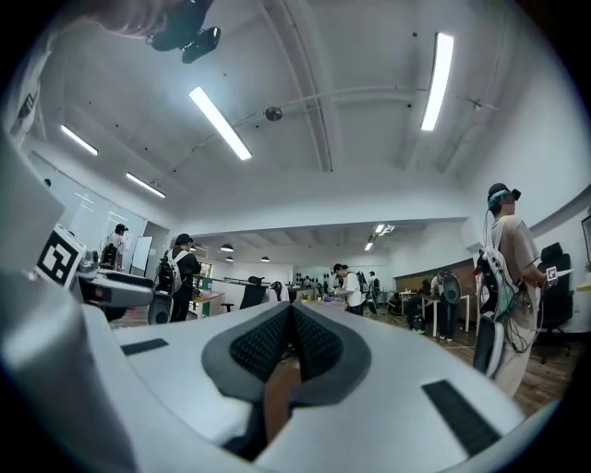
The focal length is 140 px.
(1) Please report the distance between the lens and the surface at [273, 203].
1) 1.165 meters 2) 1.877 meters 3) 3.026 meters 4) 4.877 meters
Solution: 3
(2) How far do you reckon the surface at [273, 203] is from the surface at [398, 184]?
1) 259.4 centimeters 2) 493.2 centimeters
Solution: 1
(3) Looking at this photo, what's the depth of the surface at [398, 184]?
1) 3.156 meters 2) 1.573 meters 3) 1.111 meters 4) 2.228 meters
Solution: 4
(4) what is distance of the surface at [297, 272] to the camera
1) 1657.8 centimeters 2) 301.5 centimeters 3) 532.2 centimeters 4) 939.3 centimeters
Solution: 3
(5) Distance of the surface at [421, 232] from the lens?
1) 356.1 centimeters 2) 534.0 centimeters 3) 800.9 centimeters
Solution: 1
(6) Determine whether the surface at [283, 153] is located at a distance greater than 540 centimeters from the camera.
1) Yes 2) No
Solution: 2
